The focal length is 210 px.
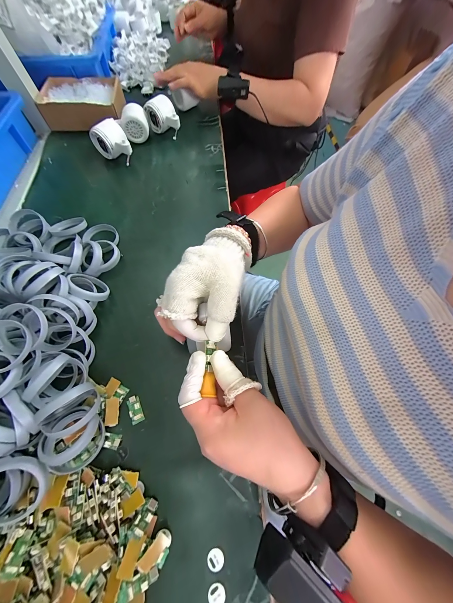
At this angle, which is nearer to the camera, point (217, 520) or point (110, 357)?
point (217, 520)

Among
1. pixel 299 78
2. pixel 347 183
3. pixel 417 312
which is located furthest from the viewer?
pixel 299 78

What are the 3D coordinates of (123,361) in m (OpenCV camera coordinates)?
(-0.149, 0.086, 0.305)

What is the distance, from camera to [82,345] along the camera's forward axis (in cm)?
30.0

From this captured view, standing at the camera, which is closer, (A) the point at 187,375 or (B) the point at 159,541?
(A) the point at 187,375

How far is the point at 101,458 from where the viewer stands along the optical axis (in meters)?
0.252

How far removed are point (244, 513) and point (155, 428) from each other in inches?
5.40

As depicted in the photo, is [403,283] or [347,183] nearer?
[403,283]

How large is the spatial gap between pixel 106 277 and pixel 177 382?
0.685 ft

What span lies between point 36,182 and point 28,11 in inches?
15.90

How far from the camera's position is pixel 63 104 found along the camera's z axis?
1.550ft

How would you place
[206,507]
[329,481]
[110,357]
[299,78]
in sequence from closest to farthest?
1. [329,481]
2. [206,507]
3. [110,357]
4. [299,78]

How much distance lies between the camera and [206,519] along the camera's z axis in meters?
0.238

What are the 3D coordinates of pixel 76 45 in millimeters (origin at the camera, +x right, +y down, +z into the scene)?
(-382, -651, 534)

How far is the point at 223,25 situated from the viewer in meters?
0.706

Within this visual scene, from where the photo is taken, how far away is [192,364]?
205 mm

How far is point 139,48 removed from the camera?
681 millimetres

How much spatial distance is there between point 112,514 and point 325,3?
0.948 m

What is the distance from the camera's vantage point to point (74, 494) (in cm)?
23.2

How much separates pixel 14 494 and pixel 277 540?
27.4cm

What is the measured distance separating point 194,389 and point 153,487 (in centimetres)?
15.5

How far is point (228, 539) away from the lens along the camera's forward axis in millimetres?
232

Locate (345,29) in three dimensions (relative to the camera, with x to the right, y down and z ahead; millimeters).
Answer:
(262, -606, 468)
